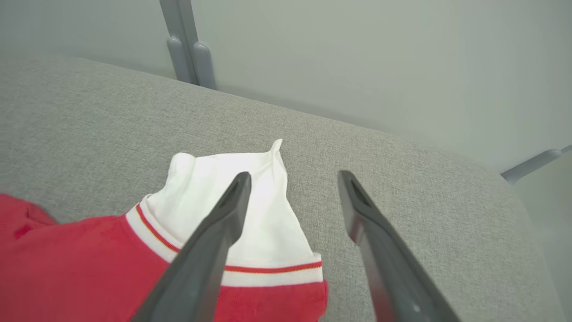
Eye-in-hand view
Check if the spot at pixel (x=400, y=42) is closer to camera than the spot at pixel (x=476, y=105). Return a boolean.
true

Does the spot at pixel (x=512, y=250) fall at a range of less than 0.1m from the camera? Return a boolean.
false

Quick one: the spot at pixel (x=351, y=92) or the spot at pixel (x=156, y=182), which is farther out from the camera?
the spot at pixel (x=351, y=92)

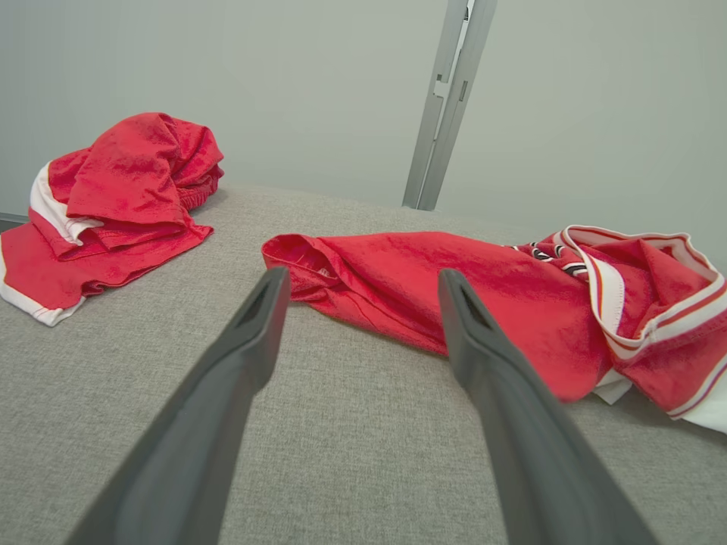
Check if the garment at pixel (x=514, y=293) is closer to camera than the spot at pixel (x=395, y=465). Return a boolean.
false

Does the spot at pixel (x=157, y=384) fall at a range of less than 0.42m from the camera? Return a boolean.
true

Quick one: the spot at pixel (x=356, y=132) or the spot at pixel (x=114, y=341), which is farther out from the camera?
the spot at pixel (x=356, y=132)

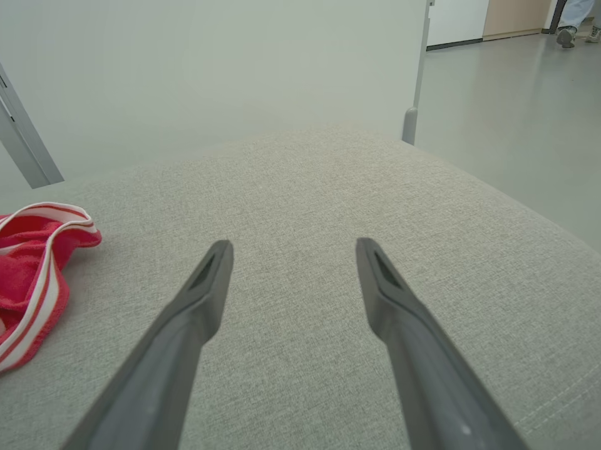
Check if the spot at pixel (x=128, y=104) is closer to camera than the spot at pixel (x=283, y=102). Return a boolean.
true

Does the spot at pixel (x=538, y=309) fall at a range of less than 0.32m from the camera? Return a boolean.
true

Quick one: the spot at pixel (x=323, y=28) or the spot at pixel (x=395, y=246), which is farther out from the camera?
the spot at pixel (x=323, y=28)

